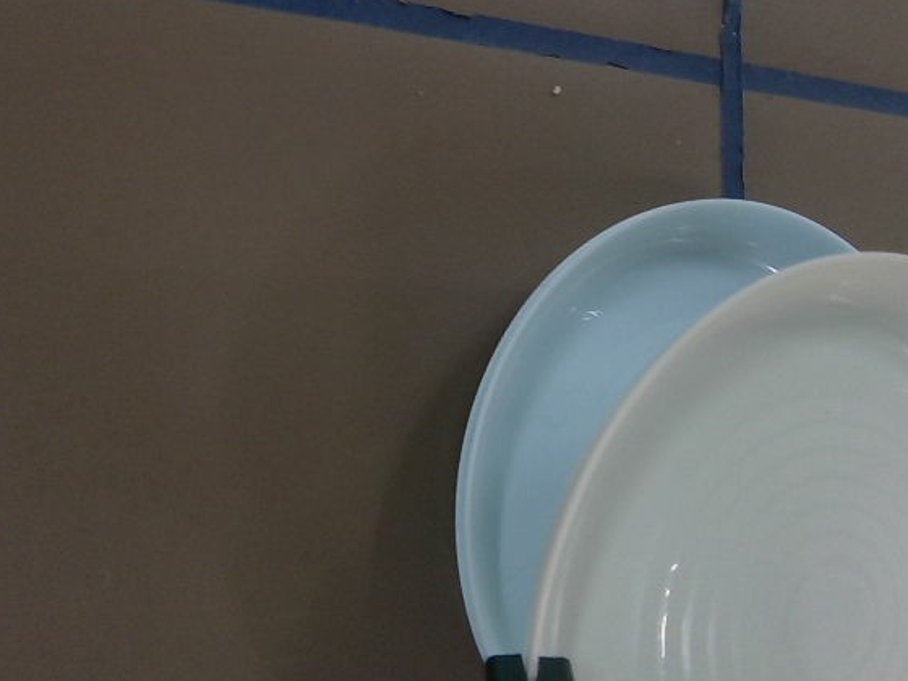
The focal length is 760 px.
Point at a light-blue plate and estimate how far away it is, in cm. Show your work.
Position in the image: (581, 388)
Edge pixels: (459, 564), (750, 201)
Span in pixels = √((750 − 459)² + (564 − 201)²) = 465 px
Physical span ≈ 13.7 cm
Distance = focal length × physical span ÷ span in pixels = 760 × 13.7 ÷ 465 = 22.4 cm
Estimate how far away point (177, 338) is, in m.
0.20
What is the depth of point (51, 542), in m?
0.18
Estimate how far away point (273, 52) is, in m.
0.21
